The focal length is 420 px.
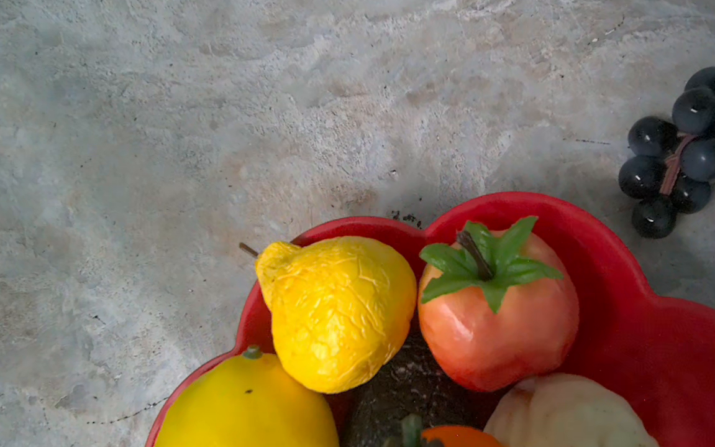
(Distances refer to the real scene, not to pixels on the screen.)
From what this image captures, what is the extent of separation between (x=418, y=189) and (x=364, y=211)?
0.031m

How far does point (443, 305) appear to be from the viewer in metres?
0.140

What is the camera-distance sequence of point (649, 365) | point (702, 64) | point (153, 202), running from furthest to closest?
point (153, 202) > point (702, 64) > point (649, 365)

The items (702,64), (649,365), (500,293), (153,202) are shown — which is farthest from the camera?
(153,202)

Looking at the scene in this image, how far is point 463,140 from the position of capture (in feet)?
0.716

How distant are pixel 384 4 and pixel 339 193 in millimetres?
107

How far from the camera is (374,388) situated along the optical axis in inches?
6.40

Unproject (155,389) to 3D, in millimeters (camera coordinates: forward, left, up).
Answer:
(240, 107, -84)

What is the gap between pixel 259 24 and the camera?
0.860 feet

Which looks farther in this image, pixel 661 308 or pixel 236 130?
pixel 236 130

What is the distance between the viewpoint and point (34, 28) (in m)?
0.306

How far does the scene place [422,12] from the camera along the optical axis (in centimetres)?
23.6

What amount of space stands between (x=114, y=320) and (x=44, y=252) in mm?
64

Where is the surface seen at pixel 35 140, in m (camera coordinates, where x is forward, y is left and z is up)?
(0.290, 0.200, 0.049)

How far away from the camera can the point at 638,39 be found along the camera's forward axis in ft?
0.665

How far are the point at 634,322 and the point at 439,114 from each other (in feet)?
0.435

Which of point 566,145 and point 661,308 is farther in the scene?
point 566,145

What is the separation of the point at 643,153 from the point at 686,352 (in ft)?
0.285

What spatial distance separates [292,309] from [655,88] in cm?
20.3

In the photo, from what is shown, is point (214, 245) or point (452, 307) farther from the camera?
point (214, 245)

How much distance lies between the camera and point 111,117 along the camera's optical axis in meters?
0.278

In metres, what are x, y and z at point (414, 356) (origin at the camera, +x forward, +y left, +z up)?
(0.170, -0.024, -0.051)

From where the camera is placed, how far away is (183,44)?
27.4cm
